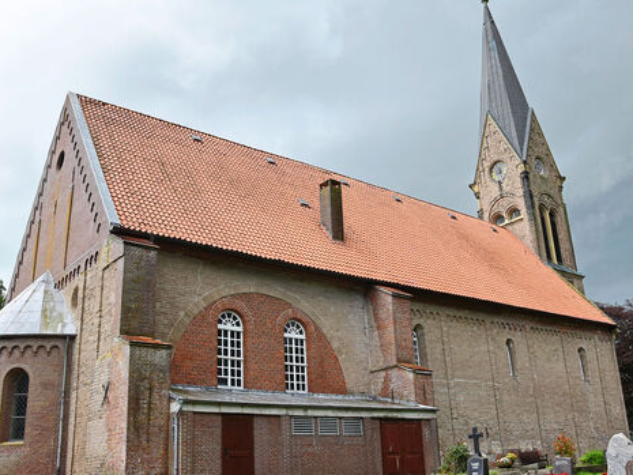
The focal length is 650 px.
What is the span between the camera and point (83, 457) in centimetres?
1631

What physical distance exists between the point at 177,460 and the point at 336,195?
12.0m

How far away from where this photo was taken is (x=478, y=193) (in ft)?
133

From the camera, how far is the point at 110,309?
655 inches

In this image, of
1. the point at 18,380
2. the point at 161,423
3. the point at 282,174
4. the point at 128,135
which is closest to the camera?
the point at 161,423

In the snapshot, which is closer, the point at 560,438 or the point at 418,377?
the point at 418,377

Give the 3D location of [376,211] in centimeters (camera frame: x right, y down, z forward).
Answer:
(257, -111, 2787)

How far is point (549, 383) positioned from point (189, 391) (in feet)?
56.2

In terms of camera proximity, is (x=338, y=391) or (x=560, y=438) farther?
(x=560, y=438)

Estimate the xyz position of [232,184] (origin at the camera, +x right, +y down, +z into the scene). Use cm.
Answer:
(-291, -184, 2276)

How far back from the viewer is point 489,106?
134 ft

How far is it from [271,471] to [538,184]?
90.3 ft

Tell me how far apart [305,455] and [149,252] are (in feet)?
21.5

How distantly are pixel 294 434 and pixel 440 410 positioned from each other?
291 inches

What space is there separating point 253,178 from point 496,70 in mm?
23445

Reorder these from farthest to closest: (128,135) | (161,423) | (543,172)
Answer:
1. (543,172)
2. (128,135)
3. (161,423)

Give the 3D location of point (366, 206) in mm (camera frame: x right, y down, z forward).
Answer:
(2155, -1337, 27842)

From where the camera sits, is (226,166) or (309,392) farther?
(226,166)

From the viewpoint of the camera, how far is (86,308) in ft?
59.1

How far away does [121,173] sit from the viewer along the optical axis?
1953 centimetres

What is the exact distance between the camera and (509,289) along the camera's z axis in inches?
1105

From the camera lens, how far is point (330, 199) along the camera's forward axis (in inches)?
929

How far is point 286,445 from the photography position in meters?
16.5
